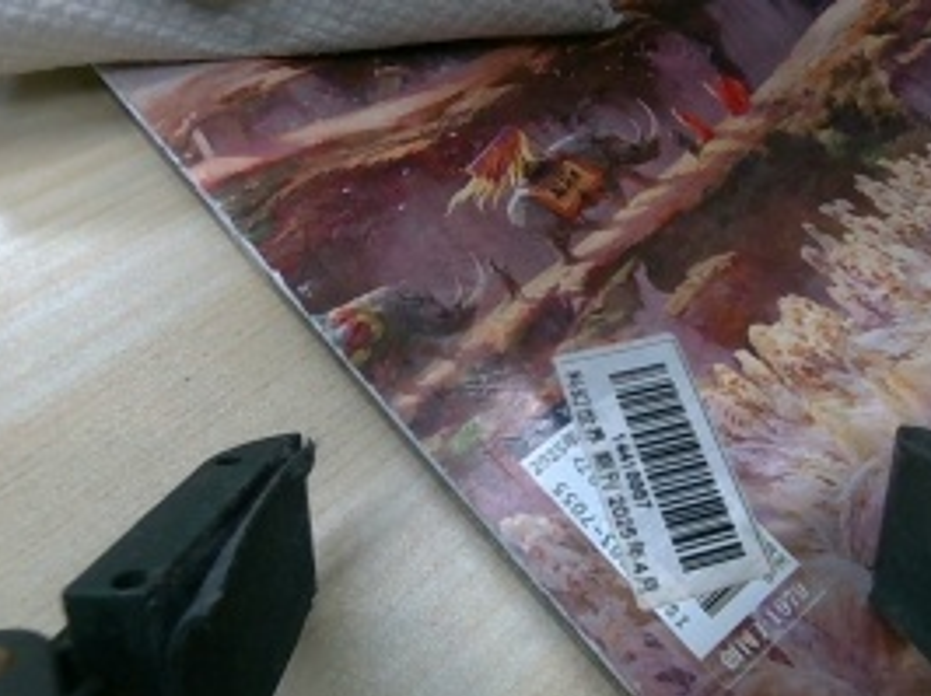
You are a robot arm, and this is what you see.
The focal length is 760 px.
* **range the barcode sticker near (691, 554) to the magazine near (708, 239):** 0.055 m.
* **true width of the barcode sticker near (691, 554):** 0.018 m.
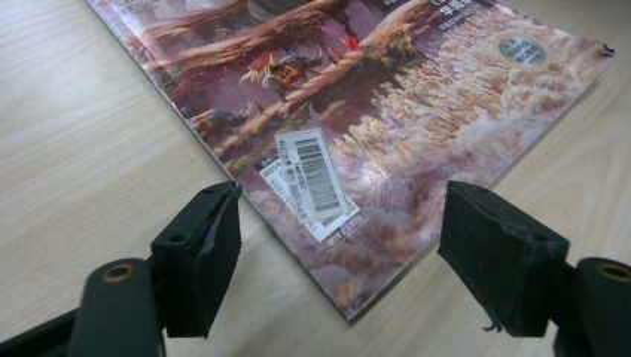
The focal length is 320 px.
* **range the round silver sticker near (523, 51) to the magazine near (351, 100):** 0.103 m.
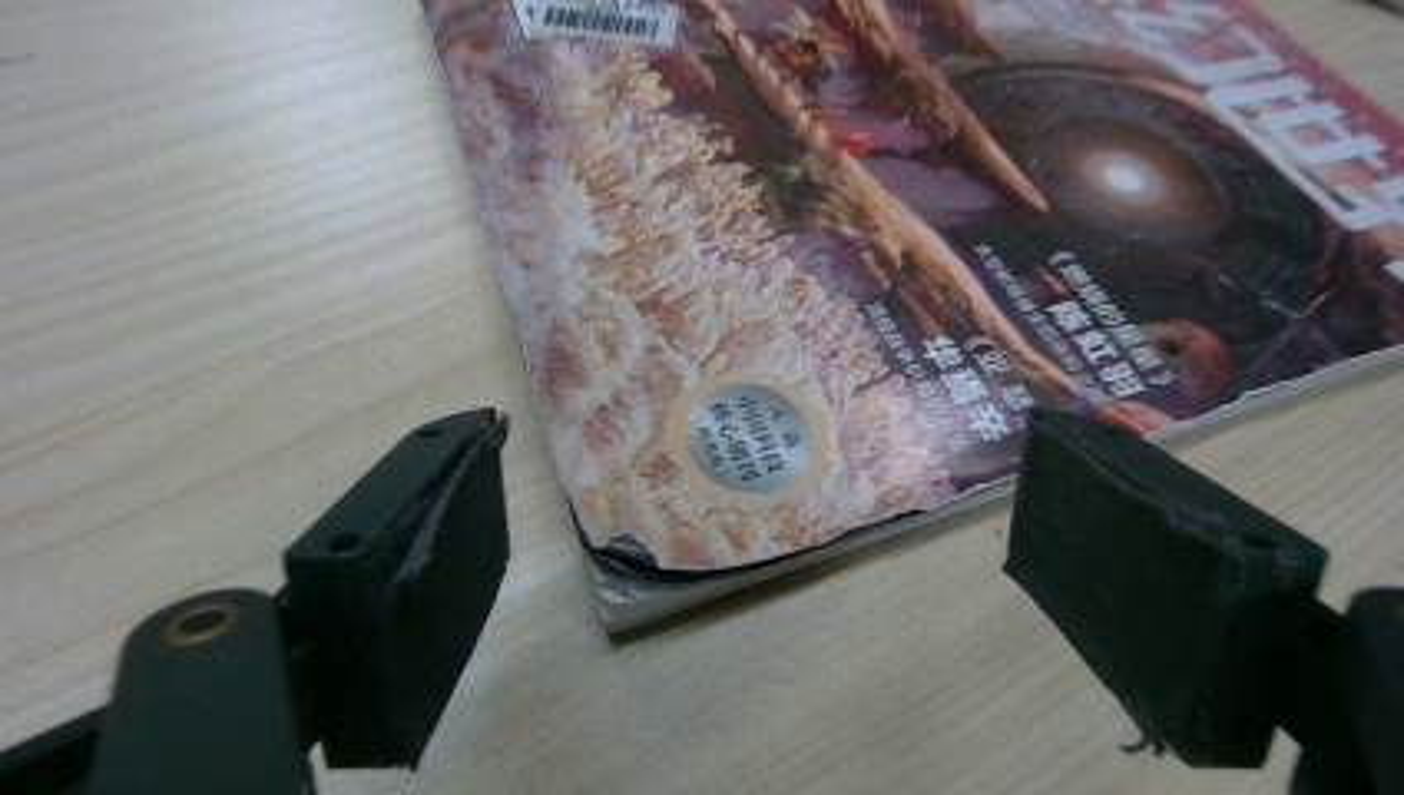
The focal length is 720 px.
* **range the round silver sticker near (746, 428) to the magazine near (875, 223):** 0.065 m.
